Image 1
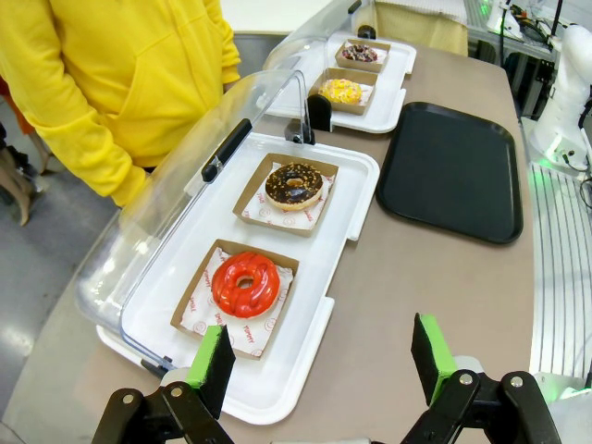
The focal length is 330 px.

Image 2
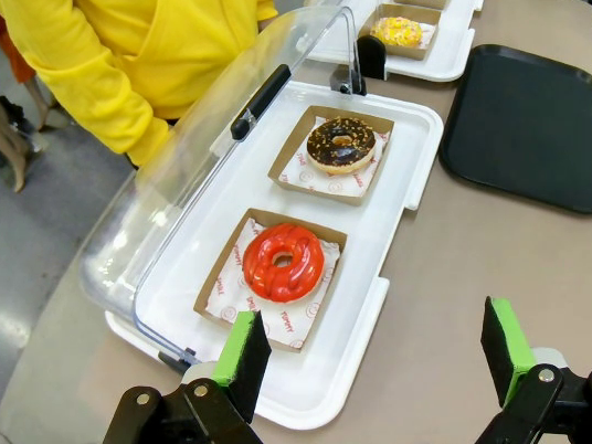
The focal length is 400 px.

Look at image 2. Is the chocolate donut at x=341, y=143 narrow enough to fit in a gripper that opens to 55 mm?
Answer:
no
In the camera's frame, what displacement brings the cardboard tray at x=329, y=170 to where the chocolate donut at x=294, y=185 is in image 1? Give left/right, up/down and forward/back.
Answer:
59 mm to the left; 30 mm down; 26 mm back
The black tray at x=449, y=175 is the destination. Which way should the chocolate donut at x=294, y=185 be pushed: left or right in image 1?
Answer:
right
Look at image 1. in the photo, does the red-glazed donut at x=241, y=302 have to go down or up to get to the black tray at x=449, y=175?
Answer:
up
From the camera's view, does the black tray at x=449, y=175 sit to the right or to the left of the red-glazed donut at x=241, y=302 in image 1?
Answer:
right
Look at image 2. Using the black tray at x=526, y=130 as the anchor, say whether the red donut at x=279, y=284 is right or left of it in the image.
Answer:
left
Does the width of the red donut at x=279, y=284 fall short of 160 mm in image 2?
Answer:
yes
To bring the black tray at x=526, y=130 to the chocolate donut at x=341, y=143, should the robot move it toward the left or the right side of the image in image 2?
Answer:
left
